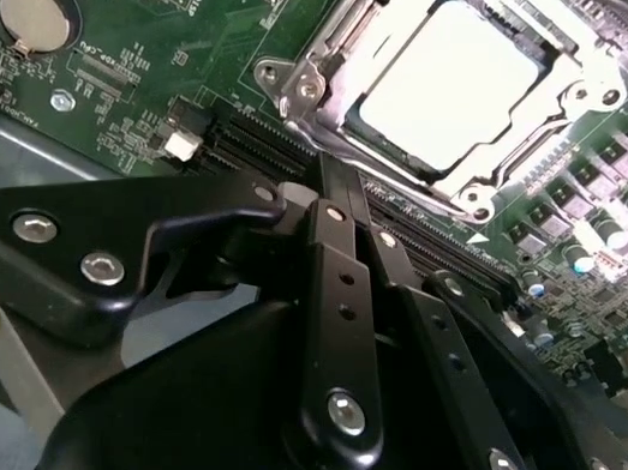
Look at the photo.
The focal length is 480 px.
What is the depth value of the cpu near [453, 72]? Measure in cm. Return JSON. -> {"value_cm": 14.0}
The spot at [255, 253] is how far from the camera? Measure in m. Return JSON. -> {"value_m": 0.109}
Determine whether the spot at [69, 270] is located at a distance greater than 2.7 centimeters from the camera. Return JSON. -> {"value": true}
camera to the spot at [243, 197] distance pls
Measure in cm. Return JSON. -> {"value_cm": 10.7}
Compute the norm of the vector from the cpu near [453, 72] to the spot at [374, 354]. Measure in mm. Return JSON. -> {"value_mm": 97}
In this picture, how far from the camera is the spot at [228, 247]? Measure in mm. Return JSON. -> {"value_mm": 106}
